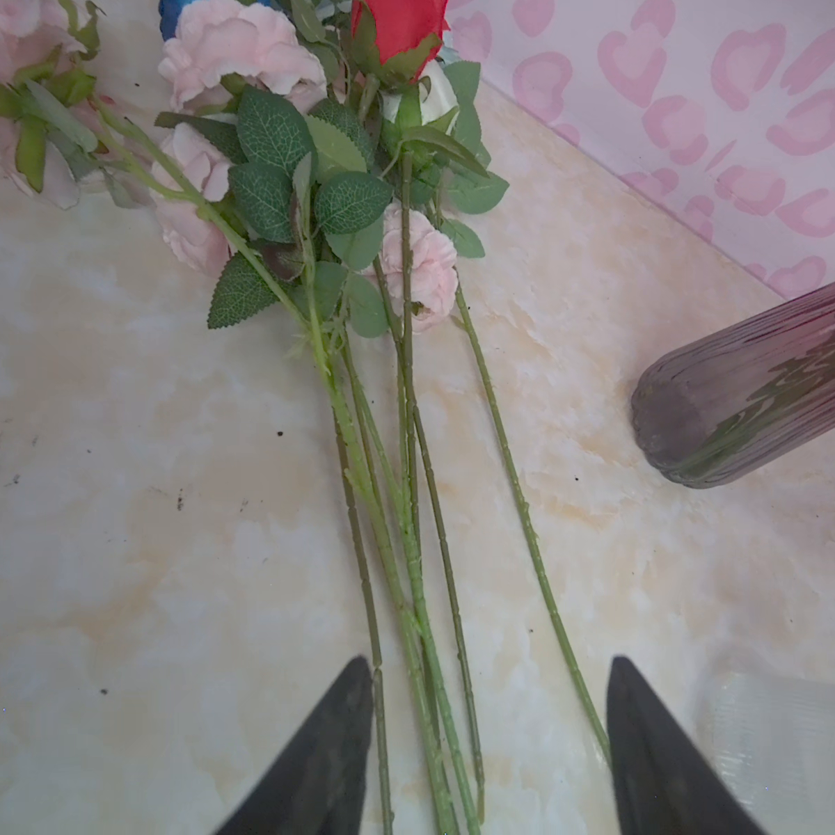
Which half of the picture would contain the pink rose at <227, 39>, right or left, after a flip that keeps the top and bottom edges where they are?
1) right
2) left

1

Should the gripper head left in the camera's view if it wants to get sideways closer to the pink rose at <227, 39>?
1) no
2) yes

2

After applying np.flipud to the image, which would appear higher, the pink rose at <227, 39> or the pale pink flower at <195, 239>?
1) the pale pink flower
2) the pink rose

1

